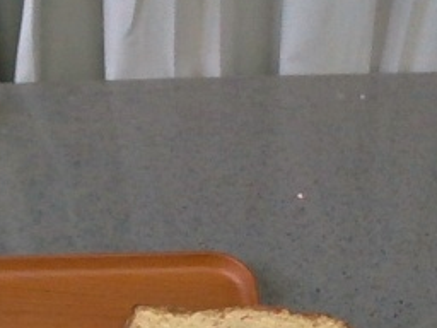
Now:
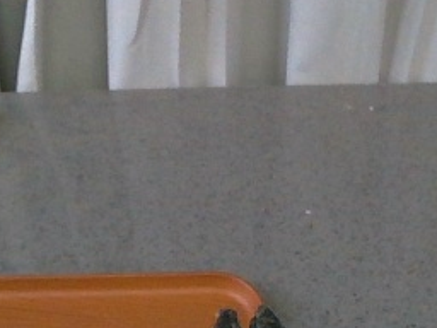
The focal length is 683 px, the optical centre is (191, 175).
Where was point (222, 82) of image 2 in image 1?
[217, 73]
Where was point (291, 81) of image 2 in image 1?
[284, 71]
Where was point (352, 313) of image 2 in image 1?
[341, 290]
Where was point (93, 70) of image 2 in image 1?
[89, 61]
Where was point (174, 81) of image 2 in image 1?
[170, 71]
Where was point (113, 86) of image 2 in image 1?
[109, 76]
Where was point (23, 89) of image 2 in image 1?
[21, 80]
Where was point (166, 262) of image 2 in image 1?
[161, 243]
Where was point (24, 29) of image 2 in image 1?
[22, 21]
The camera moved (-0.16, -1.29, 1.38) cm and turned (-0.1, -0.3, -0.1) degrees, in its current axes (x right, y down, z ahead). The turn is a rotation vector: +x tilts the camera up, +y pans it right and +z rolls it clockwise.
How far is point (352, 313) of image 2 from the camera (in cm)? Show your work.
In image 1: (341, 290)
Lens distortion: small
With the camera's turn undone = (341, 290) rotated by (0.1, 0.3, 0.1) degrees = (345, 289)
Shift in y = 289 - 313 = -24 px
Pixels from centre = 289 - 175 = 114 px
Depth = (focal length * move down - pixels from centre * move ahead) / shift = (683 * (-1.29) - 114 * 1.38) / (-24) = (-881.07 - 157.32) / (-24) = -1038.39 / (-24) = 43.3 cm
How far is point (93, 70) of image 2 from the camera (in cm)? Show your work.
In image 1: (89, 61)
Lens distortion: small
With the camera's turn undone = (89, 61) rotated by (0.1, 0.3, 0.1) degrees = (93, 60)
Shift in y = 60 - 70 = -10 px
Pixels from centre = 60 - 175 = -115 px
Depth = (focal length * move down - pixels from centre * move ahead) / shift = (683 * (-1.29) - (-115) * 1.38) / (-10) = (-881.07 - (-158.7)) / (-10) = -722.37 / (-10) = 72.2 cm
